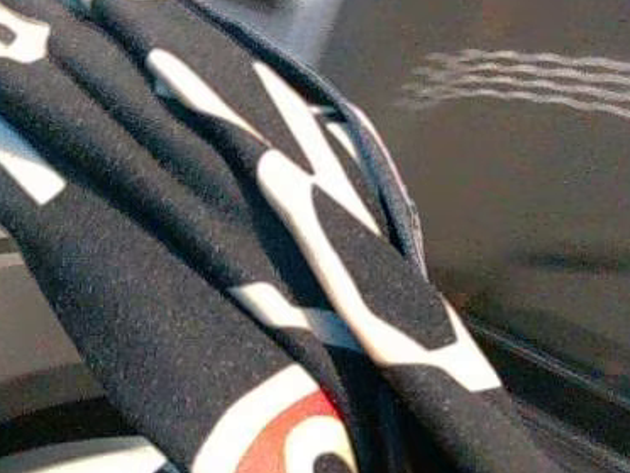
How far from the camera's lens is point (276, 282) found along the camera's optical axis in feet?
0.235

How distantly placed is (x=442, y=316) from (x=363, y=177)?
0.022 metres

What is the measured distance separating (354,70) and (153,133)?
1.055ft

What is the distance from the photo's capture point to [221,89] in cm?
8.3

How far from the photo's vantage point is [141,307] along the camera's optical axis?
2.66 inches

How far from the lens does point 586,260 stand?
1.050 ft

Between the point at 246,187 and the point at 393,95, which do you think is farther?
the point at 393,95

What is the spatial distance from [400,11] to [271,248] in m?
0.330

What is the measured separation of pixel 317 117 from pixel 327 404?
0.126 ft

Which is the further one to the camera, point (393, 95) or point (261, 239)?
point (393, 95)

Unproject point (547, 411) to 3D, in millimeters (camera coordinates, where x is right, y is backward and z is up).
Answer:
(104, -317, -79)

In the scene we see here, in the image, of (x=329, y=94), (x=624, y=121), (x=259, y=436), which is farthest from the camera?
(x=624, y=121)

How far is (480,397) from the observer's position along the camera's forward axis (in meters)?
0.070

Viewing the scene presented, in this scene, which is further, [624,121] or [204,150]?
[624,121]

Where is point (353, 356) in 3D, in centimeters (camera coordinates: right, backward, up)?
(0.4, -7.1, -1.2)

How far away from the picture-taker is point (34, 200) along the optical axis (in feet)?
0.238

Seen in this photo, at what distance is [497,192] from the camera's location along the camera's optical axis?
1.131ft

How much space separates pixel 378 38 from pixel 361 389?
335 mm

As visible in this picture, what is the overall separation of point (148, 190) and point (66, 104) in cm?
1.5

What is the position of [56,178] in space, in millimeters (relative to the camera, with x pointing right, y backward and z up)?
(-29, -74, 6)

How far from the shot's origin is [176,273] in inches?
2.77

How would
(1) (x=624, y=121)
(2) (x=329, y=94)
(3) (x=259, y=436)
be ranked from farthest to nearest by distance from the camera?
(1) (x=624, y=121), (2) (x=329, y=94), (3) (x=259, y=436)

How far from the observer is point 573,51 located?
1.078 ft
